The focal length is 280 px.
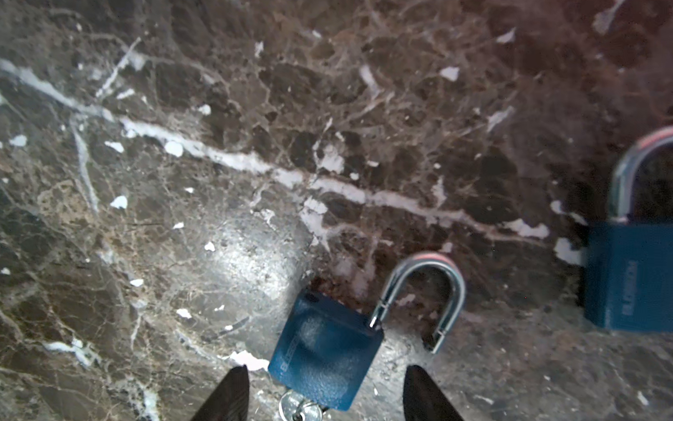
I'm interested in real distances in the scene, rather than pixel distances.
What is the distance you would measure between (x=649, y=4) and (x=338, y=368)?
0.15m

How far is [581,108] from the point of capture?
102 mm

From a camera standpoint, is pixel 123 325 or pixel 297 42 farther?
pixel 123 325

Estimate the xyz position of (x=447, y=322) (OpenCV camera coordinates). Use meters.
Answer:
(0.044, 0.042, 0.113)

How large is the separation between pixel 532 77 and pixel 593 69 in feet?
0.06

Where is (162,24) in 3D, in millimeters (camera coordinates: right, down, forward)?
(-69, -68, 110)

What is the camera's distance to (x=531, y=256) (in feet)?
0.36

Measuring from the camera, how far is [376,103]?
0.351ft

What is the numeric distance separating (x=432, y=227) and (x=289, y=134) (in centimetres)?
6.6

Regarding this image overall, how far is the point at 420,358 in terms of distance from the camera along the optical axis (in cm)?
11.8

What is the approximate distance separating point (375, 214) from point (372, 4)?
0.07 metres

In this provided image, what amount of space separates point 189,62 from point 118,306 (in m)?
0.11

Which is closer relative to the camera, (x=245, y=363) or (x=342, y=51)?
(x=342, y=51)

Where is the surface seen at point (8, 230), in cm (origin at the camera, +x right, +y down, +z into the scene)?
(-15.9, 0.9, 12.8)

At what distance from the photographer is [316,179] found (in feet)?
0.37

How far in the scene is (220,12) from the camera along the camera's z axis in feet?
0.35

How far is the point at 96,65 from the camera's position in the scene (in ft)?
0.38

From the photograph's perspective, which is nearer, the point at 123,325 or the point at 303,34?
the point at 303,34

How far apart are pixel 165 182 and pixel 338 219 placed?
76 mm

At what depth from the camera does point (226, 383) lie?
0.08m

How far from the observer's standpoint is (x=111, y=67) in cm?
11.4
